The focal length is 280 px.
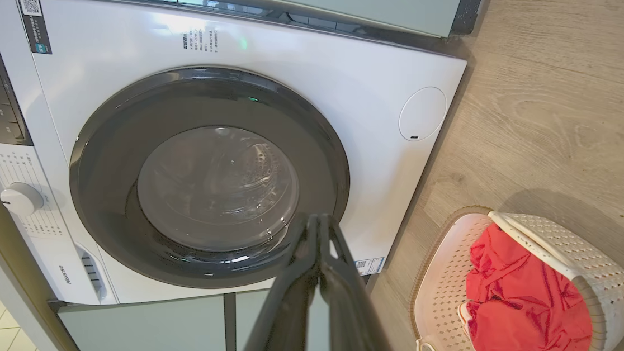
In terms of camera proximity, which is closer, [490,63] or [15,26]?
[15,26]

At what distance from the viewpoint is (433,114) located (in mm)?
573

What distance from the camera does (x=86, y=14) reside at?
359 mm

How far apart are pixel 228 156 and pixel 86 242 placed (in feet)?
1.07

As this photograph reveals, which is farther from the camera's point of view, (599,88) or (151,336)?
(151,336)

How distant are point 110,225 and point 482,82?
75.5 centimetres

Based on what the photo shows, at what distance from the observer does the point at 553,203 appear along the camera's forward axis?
40.8cm

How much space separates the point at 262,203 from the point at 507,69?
1.776ft

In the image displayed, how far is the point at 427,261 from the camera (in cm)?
46.0

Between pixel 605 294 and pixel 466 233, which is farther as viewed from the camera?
pixel 466 233

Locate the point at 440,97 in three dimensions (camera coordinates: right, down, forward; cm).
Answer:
(26.1, -16.0, 55.6)

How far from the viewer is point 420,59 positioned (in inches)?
19.90

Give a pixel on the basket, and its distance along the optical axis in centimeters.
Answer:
[603, 279], 27.5 centimeters

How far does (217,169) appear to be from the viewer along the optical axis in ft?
1.74

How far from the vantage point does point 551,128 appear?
412 mm

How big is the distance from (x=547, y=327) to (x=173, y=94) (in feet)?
2.02

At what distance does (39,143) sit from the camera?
421mm

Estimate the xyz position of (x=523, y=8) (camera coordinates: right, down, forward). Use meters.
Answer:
(0.367, -0.291, 0.455)
